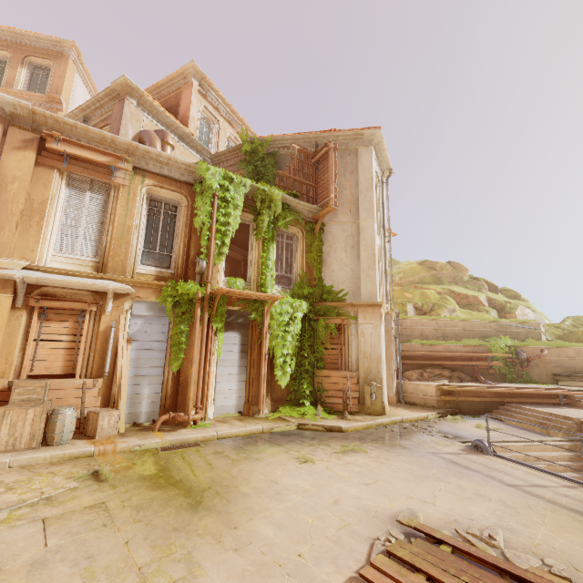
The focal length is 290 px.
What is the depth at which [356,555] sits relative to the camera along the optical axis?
3.79 meters

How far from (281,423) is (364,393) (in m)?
3.75

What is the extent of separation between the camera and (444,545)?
12.8 feet

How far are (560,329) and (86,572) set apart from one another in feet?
99.1

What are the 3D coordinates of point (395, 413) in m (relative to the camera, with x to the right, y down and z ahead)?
(4.30, 5.02, 12.02)

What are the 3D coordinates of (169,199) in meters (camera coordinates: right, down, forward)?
(-4.48, -3.38, 10.75)

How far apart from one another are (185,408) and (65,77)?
21241 millimetres

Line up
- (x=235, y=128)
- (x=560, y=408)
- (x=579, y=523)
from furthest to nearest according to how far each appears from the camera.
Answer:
(x=235, y=128) → (x=560, y=408) → (x=579, y=523)

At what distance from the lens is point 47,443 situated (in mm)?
7031

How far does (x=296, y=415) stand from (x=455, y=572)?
7.83 meters

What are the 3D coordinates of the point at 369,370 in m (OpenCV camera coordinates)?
(3.21, 3.25, 12.03)

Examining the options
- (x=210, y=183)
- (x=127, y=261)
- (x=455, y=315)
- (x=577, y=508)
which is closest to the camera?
(x=577, y=508)

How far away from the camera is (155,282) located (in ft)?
31.6

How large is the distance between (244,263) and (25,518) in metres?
14.6

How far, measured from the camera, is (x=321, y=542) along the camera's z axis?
4020 millimetres

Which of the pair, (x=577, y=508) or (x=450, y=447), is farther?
(x=450, y=447)

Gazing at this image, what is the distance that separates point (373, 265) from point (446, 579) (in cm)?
1087

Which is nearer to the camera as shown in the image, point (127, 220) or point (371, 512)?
point (371, 512)

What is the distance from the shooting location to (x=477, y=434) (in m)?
9.80

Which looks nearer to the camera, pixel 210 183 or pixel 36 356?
pixel 36 356

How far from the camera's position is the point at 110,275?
896 cm

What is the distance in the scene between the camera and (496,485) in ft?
19.5

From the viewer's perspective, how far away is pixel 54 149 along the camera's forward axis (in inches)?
346
